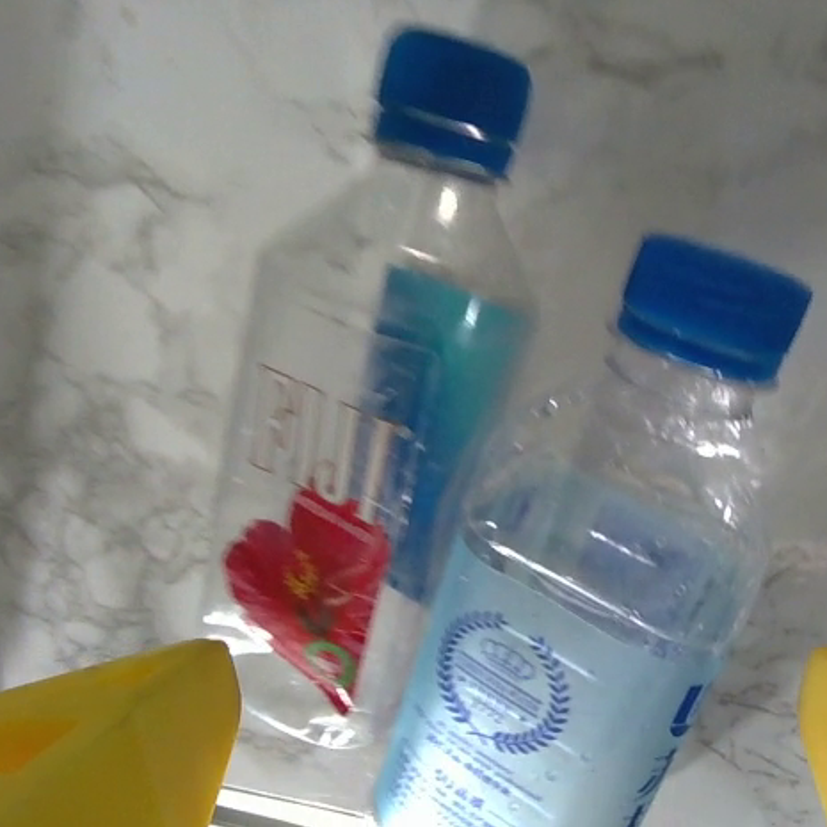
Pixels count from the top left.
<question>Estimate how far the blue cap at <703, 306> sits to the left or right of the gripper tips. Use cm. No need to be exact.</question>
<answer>Approximately 3 centimetres right.</answer>
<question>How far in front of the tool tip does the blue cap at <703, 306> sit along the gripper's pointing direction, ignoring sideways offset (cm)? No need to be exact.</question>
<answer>4 centimetres in the pointing direction.</answer>
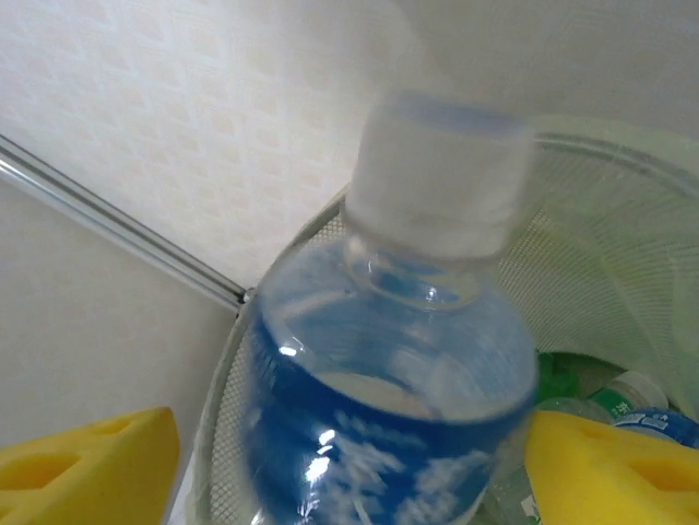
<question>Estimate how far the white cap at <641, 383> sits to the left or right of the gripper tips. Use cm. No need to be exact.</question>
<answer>Approximately 22 centimetres right.</answer>
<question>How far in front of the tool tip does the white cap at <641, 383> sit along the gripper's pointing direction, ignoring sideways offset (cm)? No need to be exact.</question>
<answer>20 centimetres in the pointing direction.</answer>
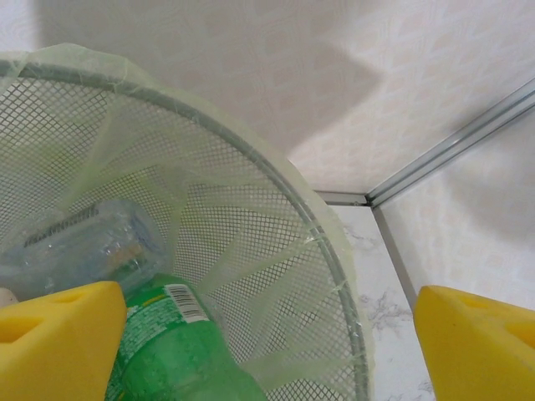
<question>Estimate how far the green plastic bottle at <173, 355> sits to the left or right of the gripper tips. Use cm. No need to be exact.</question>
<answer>Approximately 5 centimetres left.</answer>
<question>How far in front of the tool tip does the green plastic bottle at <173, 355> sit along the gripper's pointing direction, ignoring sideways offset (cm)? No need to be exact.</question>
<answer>3 centimetres in the pointing direction.</answer>
